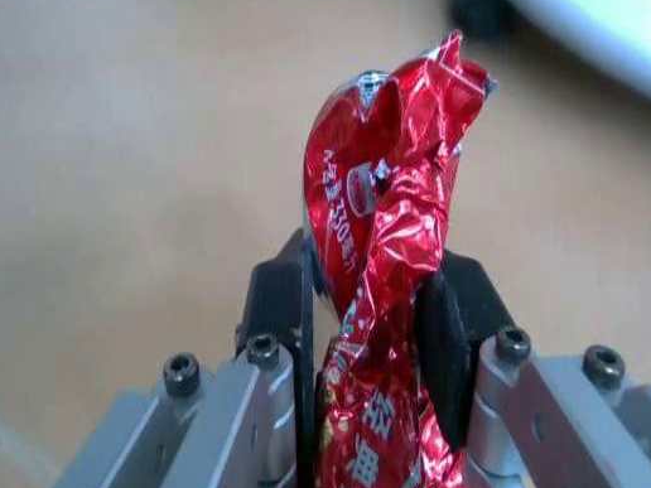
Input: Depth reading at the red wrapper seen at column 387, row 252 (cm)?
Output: 10.4
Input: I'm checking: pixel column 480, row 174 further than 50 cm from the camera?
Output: nope
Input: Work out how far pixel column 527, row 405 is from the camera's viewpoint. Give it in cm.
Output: 7.7
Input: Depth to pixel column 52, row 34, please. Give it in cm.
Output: 28.7
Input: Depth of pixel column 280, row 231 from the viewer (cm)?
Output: 23.2
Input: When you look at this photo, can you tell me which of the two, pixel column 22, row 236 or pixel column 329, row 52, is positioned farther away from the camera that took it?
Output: pixel column 329, row 52
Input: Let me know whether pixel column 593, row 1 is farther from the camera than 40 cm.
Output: nope
